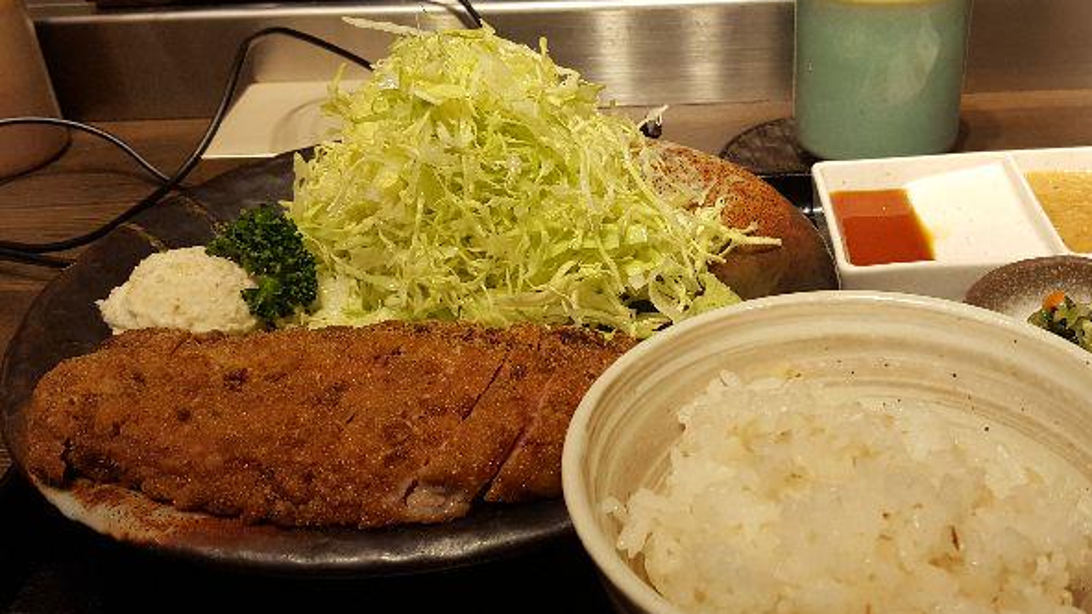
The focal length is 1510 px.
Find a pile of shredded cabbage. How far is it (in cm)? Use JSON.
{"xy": [499, 200], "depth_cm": 51.2}
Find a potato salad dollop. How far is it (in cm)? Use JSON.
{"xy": [182, 294], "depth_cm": 48.0}
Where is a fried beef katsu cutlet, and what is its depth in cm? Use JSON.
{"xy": [318, 418], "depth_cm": 41.7}
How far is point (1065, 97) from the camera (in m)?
0.69
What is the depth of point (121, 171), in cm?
65.0
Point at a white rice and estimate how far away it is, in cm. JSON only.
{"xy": [865, 529], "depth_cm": 34.0}
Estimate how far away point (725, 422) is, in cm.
36.8
